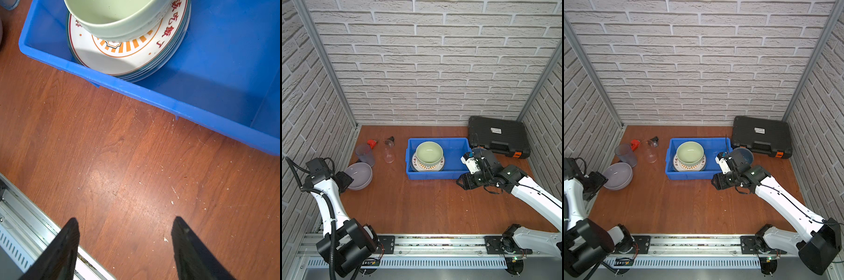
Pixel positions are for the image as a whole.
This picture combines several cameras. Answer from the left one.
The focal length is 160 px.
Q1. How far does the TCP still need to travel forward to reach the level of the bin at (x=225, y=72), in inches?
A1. Around 7.1 in.

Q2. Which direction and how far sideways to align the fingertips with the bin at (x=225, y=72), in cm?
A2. 15.0 cm right.

